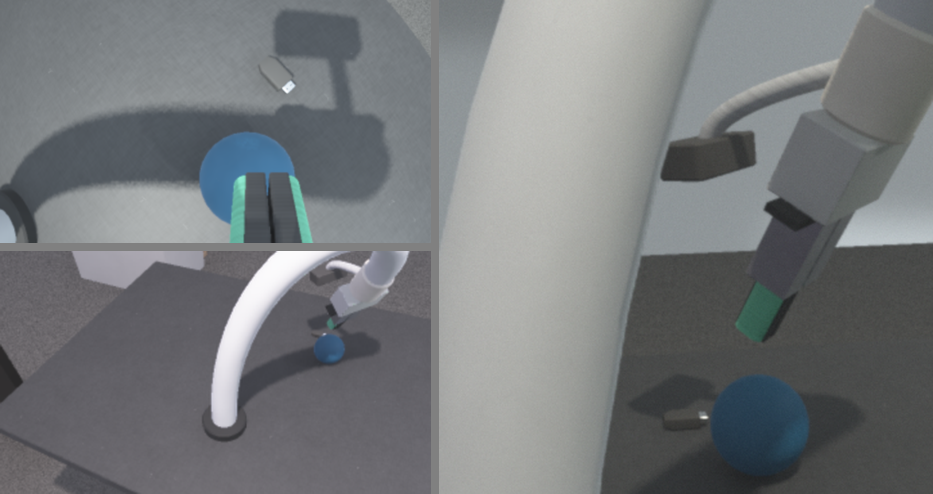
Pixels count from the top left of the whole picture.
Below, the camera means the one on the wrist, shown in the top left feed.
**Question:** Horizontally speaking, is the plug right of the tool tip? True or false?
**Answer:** True.

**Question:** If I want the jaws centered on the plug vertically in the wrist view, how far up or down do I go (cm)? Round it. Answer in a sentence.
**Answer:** In the wrist camera image, the vertical offset of the plug from the gripper's pointing line is 2 cm up.

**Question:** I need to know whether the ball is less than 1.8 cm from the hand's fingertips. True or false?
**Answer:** False.

